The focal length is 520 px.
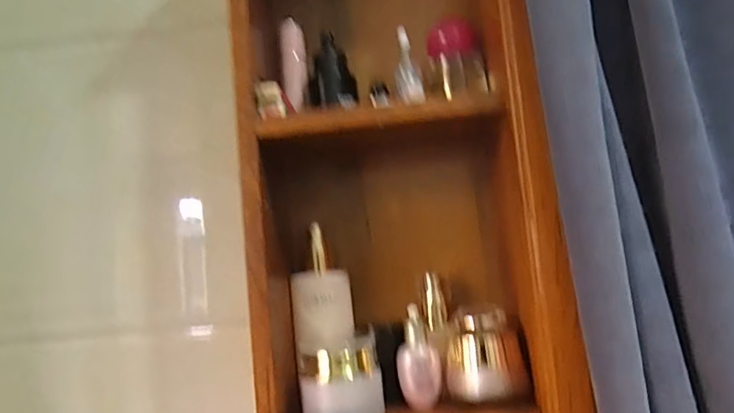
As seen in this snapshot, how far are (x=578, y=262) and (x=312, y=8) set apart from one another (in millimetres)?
345

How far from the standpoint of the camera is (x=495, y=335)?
398mm

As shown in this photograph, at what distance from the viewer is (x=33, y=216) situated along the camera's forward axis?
23.36 inches

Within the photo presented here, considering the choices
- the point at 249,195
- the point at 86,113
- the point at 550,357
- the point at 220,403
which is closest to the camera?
the point at 550,357

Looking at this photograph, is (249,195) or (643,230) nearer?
(643,230)

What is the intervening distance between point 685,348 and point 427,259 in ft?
0.730

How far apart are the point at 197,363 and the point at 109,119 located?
33.0 cm

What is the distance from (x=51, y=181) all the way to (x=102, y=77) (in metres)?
0.147

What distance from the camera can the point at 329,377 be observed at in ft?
1.285

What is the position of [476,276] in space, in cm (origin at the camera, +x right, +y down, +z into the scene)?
(10.1, 6.5, 48.3)

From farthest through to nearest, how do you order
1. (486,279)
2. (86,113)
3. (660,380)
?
(86,113)
(486,279)
(660,380)

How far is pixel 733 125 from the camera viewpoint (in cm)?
33.9

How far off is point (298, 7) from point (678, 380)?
436 mm

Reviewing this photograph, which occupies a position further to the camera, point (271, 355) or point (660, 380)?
point (271, 355)

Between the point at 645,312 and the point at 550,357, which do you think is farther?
the point at 550,357

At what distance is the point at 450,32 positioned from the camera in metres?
0.443

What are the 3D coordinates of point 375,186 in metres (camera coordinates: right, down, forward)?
(0.008, -0.018, 0.487)

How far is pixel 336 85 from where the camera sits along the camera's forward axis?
1.525 feet

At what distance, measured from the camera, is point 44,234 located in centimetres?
59.7

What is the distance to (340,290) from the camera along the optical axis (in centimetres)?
45.9

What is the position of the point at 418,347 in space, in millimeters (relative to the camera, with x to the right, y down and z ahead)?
(41, 112, 413)

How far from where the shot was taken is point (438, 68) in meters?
0.447

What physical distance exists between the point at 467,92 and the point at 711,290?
0.745 feet
